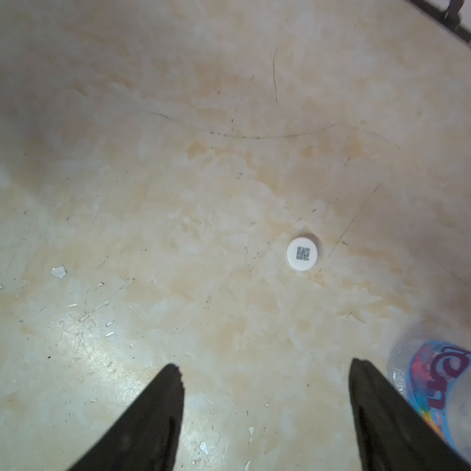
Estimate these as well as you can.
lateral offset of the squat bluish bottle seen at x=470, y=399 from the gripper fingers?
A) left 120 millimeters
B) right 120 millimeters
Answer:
B)
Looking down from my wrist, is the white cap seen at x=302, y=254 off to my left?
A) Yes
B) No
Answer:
B)
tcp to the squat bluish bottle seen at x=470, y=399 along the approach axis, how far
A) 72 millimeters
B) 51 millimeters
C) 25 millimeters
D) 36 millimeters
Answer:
D)
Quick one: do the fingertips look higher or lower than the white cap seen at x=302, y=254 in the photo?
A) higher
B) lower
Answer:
B)
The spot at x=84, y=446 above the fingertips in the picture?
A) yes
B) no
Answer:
B)
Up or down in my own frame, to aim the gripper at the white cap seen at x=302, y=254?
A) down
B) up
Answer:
A)
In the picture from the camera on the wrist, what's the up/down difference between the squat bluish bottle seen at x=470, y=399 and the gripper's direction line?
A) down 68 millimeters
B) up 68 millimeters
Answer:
A)
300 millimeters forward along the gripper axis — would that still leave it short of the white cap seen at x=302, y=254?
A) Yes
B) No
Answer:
B)
